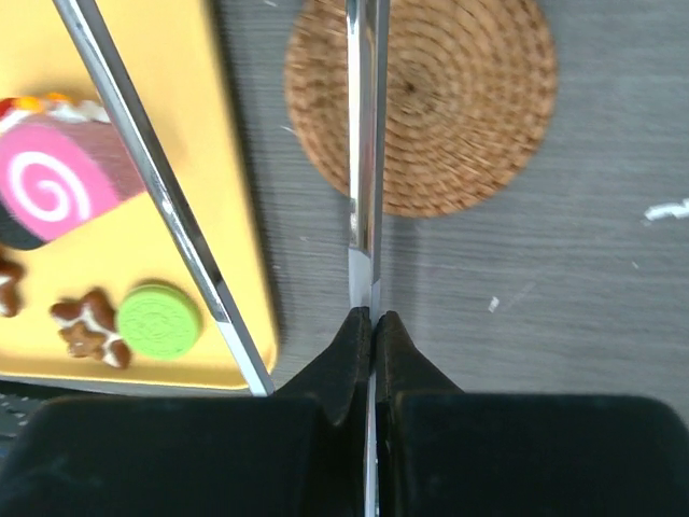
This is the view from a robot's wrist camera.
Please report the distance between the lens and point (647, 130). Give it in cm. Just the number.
17.3
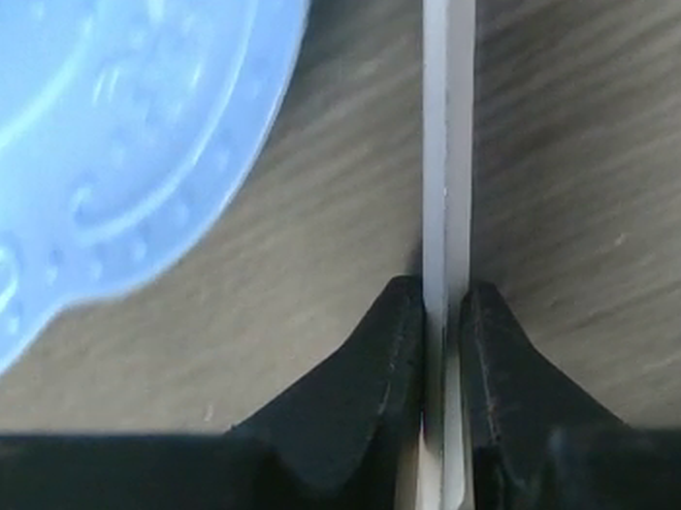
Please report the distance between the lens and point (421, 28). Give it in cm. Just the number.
13.3
